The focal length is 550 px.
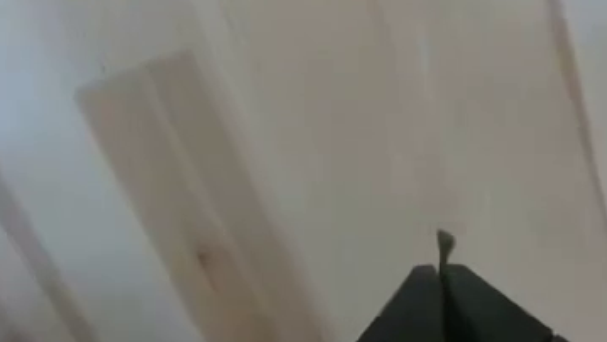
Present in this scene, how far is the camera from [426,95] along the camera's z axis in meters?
0.138

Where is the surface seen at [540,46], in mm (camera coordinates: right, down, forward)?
(58, -31, 128)

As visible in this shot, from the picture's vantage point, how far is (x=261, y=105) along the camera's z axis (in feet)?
0.488

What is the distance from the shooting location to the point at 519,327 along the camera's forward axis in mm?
72

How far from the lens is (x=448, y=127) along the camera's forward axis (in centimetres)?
14.0

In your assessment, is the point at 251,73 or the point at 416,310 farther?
the point at 251,73

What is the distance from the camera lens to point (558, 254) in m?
0.144

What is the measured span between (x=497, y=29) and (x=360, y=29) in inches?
1.32

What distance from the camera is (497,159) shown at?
140mm

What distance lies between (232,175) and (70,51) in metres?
0.052

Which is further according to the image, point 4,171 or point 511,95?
point 4,171

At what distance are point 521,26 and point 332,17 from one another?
0.046 meters

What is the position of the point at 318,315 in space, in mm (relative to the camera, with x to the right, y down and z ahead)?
(5, 44, 166)

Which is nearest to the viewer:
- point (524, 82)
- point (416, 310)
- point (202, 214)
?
point (416, 310)

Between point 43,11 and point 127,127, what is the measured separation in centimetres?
3.5

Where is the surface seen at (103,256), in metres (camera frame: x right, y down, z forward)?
(-0.059, 0.026, 0.175)

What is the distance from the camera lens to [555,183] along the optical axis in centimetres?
13.8

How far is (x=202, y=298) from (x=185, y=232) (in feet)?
0.073

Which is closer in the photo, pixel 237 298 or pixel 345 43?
pixel 345 43

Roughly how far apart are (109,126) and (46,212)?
0.117ft

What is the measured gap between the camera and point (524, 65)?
0.131 metres

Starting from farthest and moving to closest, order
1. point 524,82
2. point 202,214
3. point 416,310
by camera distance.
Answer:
point 202,214, point 524,82, point 416,310

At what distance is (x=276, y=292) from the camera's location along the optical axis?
6.56 inches
